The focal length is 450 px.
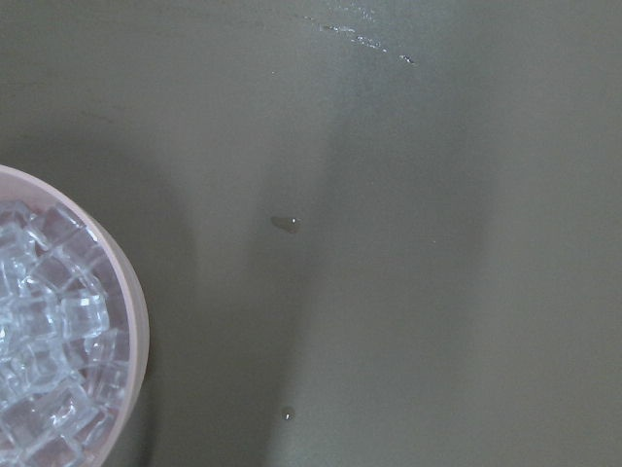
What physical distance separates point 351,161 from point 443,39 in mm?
120

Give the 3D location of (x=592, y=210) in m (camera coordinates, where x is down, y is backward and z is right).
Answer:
(-0.016, -0.330, 0.206)

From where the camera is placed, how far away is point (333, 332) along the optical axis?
1.056ft

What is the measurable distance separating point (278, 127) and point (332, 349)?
16.8 centimetres

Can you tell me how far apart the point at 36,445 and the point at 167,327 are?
101 millimetres

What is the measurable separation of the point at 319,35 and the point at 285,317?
21.6 centimetres

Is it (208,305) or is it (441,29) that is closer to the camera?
(208,305)

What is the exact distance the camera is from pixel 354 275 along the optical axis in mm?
326

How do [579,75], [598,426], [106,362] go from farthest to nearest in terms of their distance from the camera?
[579,75] → [598,426] → [106,362]

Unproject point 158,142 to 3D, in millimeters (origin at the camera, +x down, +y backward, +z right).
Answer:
(-67, -337, -115)

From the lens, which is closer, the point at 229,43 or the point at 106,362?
the point at 106,362

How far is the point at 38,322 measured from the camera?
0.27 metres

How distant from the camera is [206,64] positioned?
0.34 meters

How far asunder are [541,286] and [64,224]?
32.3 centimetres

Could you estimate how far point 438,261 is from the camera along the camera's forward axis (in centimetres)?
32.7

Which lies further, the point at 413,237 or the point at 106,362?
the point at 413,237

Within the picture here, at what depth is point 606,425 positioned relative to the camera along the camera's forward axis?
0.31m

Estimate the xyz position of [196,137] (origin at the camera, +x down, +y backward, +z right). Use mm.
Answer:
(-71, -338, -87)

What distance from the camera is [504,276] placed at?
0.33 metres

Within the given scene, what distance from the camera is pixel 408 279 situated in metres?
0.33

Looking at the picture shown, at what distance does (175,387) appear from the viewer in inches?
12.53

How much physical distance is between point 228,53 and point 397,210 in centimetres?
17.6

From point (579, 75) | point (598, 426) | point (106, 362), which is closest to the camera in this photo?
point (106, 362)
